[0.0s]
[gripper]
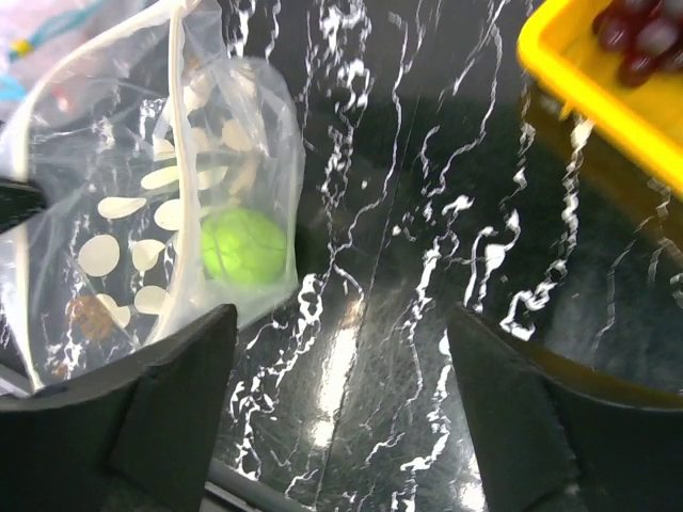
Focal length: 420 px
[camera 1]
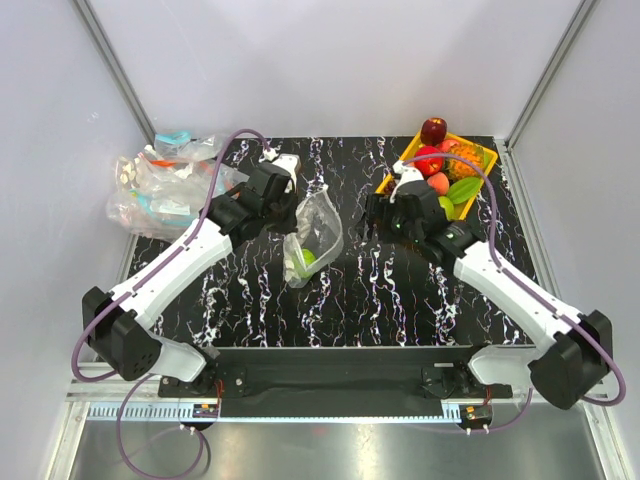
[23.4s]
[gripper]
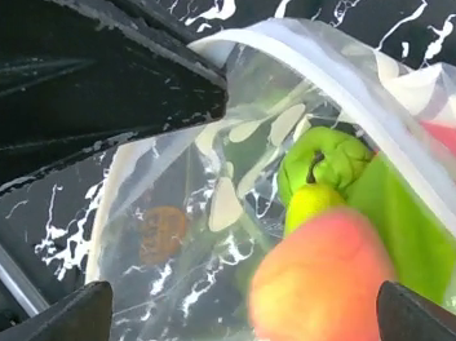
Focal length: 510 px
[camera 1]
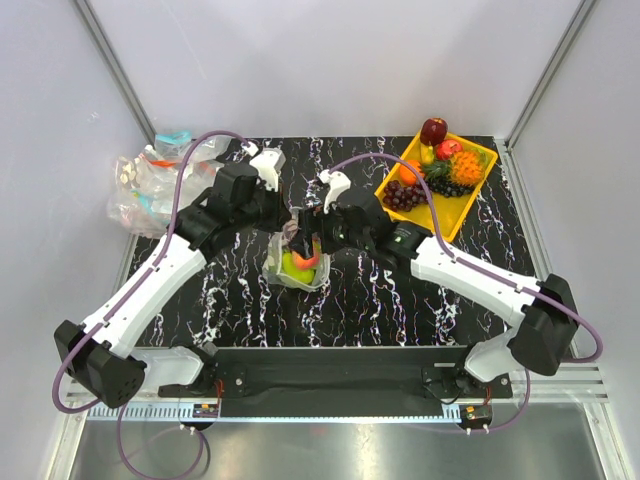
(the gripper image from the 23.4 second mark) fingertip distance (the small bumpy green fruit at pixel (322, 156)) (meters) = 0.15
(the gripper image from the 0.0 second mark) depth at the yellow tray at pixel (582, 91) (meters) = 0.24
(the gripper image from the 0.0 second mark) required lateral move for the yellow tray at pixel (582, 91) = right
